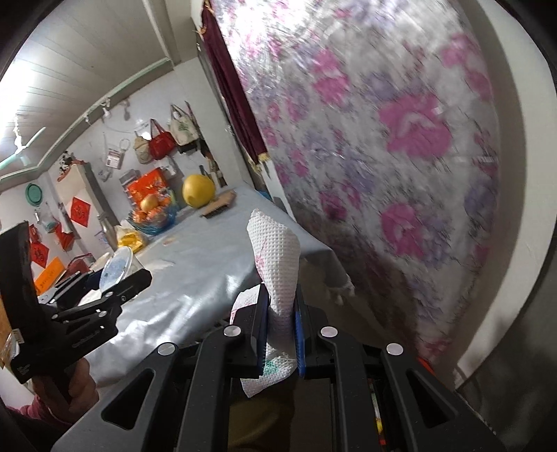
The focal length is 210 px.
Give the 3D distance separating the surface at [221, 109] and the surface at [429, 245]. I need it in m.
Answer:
2.601
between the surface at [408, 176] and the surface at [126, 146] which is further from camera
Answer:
surface at [126, 146]
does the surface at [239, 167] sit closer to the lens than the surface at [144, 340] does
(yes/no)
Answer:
No
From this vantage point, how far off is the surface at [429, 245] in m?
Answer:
0.238
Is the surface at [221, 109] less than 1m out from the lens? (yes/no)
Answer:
No
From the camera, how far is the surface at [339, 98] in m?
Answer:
0.280
